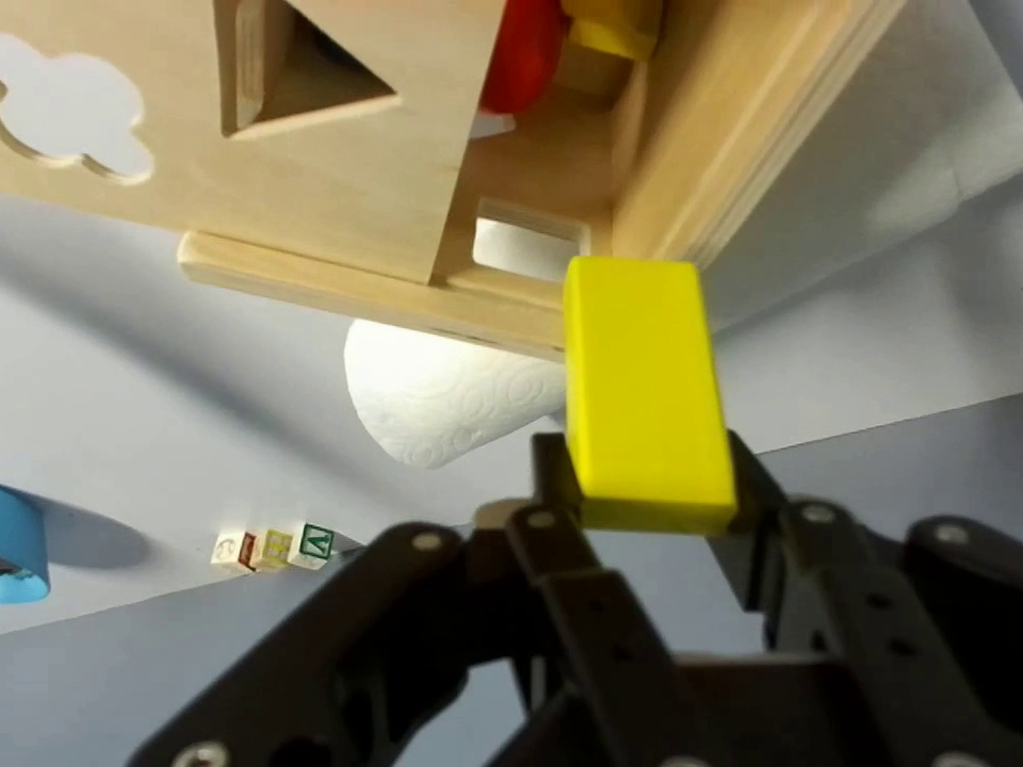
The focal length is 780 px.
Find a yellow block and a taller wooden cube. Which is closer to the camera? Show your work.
Yellow block: pixel (647, 373), depth ≈ 16.5 cm
Taller wooden cube: pixel (333, 161), depth ≈ 19.9 cm
Compare the depths: 16.5 < 19.9
Closer to the camera: yellow block
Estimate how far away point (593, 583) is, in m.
0.10
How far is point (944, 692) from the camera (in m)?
0.08
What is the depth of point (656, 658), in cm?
8.7
